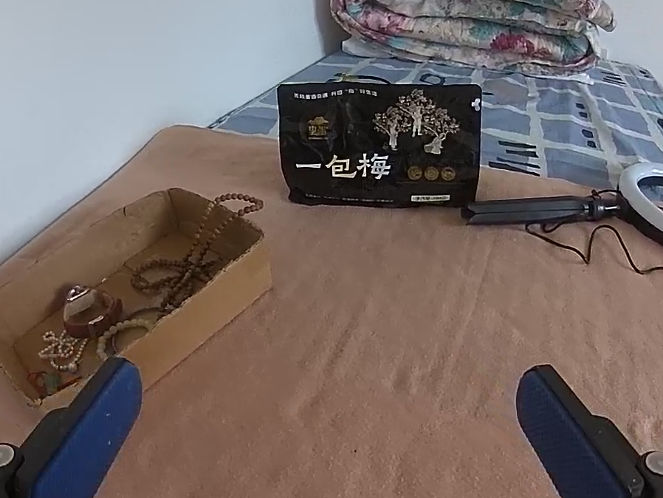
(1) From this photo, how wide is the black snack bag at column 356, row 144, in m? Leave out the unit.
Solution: 0.144
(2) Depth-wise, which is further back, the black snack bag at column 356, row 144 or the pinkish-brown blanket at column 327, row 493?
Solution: black snack bag
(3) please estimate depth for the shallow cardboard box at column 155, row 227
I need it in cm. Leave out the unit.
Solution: 49.4
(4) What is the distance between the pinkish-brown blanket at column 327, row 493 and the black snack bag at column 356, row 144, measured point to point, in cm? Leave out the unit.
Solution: 37.5
